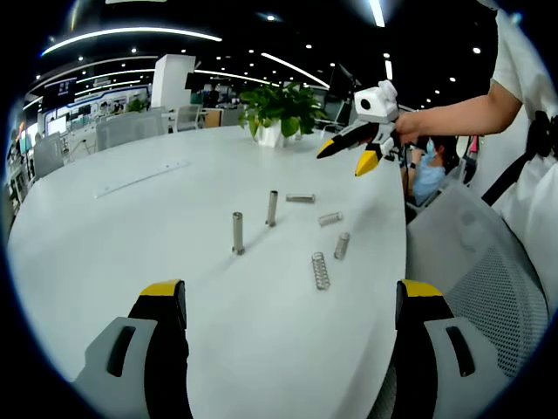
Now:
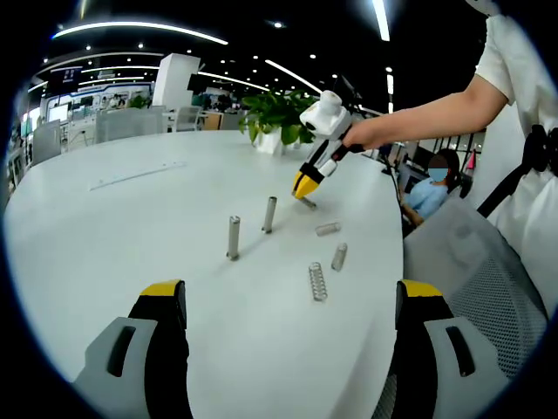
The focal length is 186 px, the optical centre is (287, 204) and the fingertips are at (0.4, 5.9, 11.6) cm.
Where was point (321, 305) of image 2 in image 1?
[324, 294]
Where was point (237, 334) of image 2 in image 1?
[242, 326]
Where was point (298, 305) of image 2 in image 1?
[301, 295]
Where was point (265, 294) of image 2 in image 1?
[269, 286]
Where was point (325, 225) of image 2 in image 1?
[328, 215]
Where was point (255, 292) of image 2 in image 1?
[259, 284]
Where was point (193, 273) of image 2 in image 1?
[196, 271]
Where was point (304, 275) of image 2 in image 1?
[307, 265]
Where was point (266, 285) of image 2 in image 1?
[270, 276]
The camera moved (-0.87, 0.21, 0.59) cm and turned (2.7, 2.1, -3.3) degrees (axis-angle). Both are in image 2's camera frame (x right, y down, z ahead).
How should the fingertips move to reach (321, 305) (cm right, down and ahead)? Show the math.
Same point in image 1: (324, 294)
Lens distortion: too large to triangulate
Depth ~ 18.0 cm
Right of the camera ~ 3.7 cm
Down from the camera ~ 11.1 cm
From the fingertips = (right, down, depth) - fingertips = (3.7, 11.1, 18.0) - (0.4, 5.9, 11.6) = (3.3, 5.2, 6.4) cm
Between the fingers? no
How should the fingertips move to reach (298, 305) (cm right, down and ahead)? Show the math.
Same point in image 1: (301, 295)
Lens distortion: too large to triangulate
Depth ~ 17.6 cm
Right of the camera ~ 1.1 cm
Down from the camera ~ 10.7 cm
From the fingertips = (right, down, depth) - fingertips = (1.1, 10.7, 17.6) - (0.4, 5.9, 11.6) = (0.7, 4.8, 6.0) cm
Between the fingers? no
